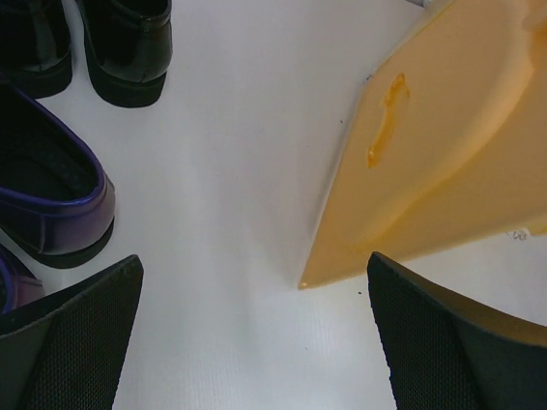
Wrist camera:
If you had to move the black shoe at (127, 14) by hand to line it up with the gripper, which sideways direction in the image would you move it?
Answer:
Right.
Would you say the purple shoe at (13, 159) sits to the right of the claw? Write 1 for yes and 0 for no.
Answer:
0
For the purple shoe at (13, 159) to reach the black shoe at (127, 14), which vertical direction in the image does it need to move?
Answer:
Up.
